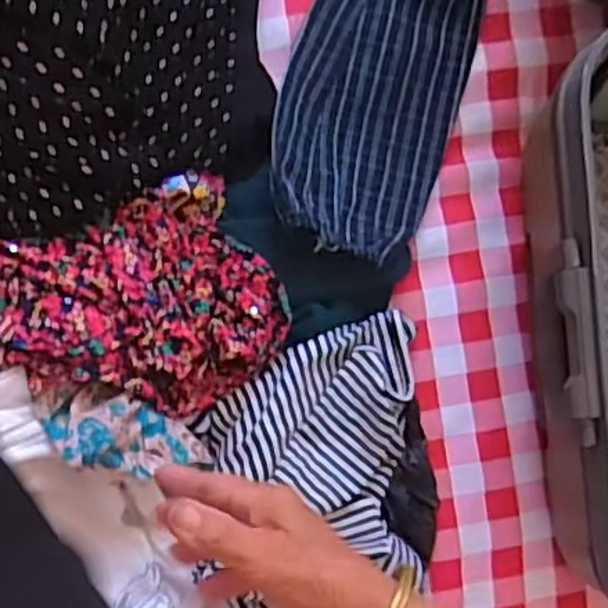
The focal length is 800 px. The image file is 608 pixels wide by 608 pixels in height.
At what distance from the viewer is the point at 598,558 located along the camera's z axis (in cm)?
54.3

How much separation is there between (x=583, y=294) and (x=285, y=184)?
0.725 feet

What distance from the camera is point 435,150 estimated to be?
672mm

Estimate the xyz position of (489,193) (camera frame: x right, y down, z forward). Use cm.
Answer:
(15.3, -9.1, 68.3)

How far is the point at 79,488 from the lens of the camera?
0.54 metres

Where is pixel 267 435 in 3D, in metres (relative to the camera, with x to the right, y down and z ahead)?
(-0.027, 0.098, 0.585)

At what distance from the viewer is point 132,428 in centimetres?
54.3

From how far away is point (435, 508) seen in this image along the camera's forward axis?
63.7 centimetres

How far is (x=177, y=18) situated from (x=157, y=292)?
0.20 metres

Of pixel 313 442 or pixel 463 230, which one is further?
pixel 463 230

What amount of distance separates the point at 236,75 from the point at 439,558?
16.35 inches

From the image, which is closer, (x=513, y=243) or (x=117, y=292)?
(x=117, y=292)

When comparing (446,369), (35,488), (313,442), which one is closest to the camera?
(35,488)

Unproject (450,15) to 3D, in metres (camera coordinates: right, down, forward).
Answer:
(0.118, -0.233, 0.678)

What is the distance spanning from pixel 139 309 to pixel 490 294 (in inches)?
11.46

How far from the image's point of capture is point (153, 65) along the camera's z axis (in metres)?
0.59

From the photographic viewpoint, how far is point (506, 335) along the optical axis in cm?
66.8

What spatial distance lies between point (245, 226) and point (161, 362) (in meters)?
0.13

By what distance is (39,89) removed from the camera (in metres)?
0.53

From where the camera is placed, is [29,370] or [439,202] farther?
[439,202]

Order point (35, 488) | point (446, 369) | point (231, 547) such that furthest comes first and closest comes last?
1. point (446, 369)
2. point (35, 488)
3. point (231, 547)

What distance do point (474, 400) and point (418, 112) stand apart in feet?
0.78

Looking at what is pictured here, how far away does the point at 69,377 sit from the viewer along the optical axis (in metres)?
0.53
